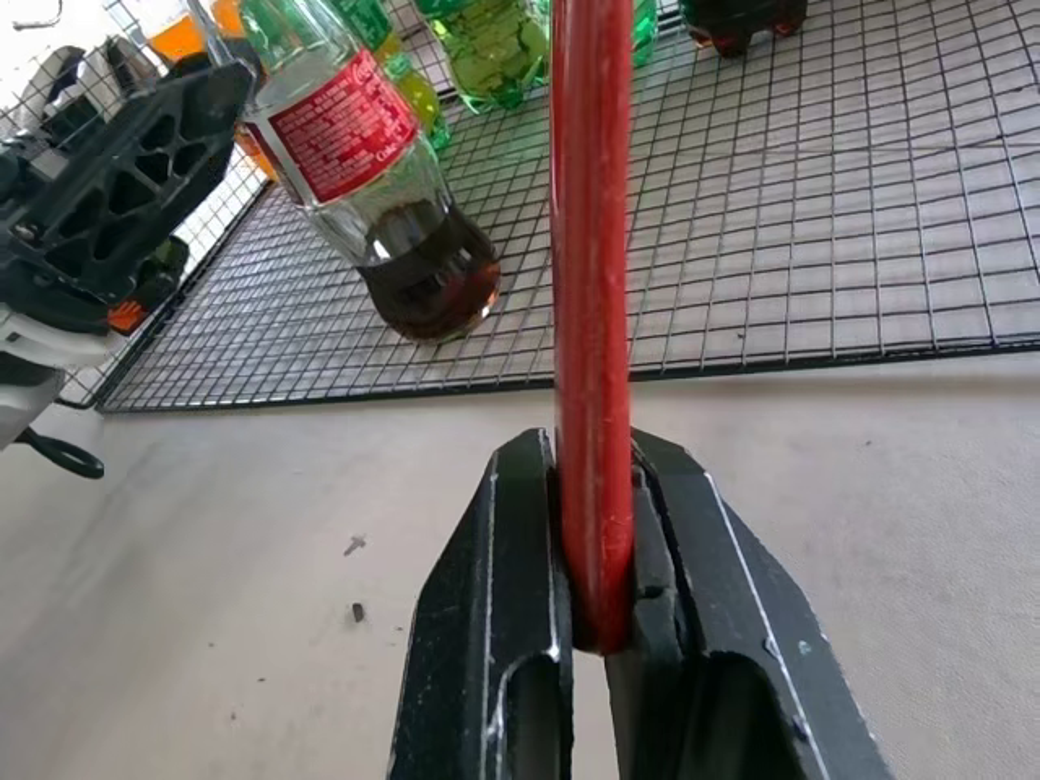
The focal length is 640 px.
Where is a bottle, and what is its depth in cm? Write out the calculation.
Location: (342, 137)
Opposite edges: (301, 204), (418, 121)
Size in pixels = sqrt((418 - 301)^2 + (204 - 121)^2) = 143 px
Actual size: about 5.2 cm
Depth = focal length * actual size / size in pixels = 640 * 5.2 / 143 = 23.3 cm
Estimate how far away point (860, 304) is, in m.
0.198
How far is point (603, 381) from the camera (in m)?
0.062
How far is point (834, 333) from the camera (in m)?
0.195
